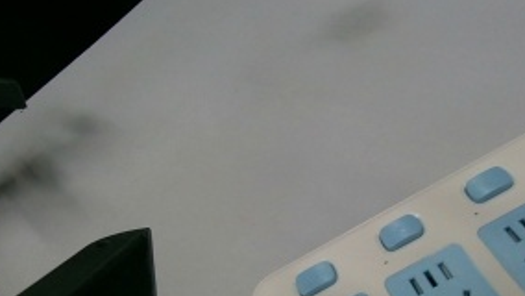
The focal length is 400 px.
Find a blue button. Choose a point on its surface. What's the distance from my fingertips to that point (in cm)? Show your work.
Where the fingertips would meet: at (338, 234), depth ~ 11.2 cm
Blue button: at (492, 182), depth ~ 16.6 cm
Forward = object depth - fingertip depth = 16.6 - 11.2 = 5.4 cm
Right of the fingertips ~ 6.8 cm
Down from the fingertips ~ -1.8 cm
Distance = sqrt(forward**2 + right**2 + down**2) = sqrt(5.4**2 + 6.8**2 + (-1.8)**2) = 8.9 cm
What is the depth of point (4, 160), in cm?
47.5
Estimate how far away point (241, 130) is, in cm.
31.0
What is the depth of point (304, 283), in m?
0.17
